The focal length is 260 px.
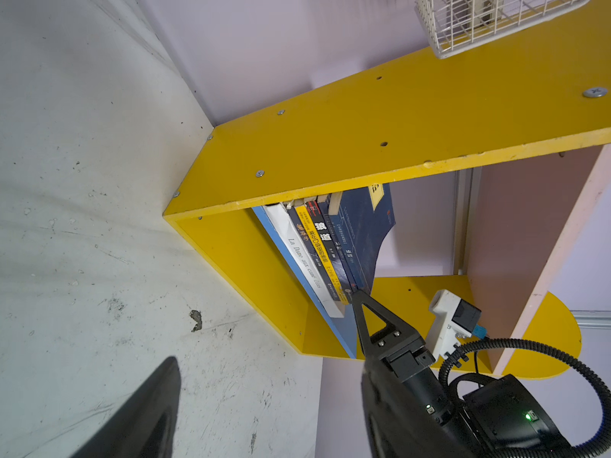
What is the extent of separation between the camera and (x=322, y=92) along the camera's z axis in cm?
36.0

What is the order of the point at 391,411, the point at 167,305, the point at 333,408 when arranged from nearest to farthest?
1. the point at 391,411
2. the point at 167,305
3. the point at 333,408

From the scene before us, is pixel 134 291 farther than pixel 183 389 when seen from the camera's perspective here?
No

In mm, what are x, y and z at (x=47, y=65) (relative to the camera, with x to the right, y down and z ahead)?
(-242, -144, 212)

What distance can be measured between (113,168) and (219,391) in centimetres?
32.9

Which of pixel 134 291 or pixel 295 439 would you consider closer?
pixel 134 291

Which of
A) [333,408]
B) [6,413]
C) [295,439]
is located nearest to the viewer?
[6,413]

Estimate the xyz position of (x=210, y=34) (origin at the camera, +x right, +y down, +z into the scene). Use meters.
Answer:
(-0.142, -0.271, 0.366)

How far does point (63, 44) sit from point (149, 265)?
0.228 metres

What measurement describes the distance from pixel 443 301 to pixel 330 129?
25.0 cm

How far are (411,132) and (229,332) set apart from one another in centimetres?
37.2

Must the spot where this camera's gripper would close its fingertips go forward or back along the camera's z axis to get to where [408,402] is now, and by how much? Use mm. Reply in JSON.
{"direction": "back", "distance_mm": 17}

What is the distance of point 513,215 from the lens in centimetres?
34.4

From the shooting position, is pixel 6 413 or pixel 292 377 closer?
pixel 6 413

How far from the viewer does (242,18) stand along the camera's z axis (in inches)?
13.73

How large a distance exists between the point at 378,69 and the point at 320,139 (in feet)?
0.442

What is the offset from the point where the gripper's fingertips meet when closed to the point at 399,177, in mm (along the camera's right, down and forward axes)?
(88, -90, 130)

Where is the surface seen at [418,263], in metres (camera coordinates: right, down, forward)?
(0.281, 0.083, 0.696)

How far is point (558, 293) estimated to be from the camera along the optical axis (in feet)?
2.355

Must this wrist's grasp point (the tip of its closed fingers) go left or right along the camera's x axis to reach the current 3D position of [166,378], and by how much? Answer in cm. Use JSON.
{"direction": "left", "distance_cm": 3.2}

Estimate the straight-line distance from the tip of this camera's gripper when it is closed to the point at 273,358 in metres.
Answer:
0.505

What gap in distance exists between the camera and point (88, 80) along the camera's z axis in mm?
245

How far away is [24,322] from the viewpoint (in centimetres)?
18.2

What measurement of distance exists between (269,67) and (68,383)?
43.8 cm

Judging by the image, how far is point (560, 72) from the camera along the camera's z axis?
22.0cm

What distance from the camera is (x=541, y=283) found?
303mm

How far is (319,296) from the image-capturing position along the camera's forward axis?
16.31 inches
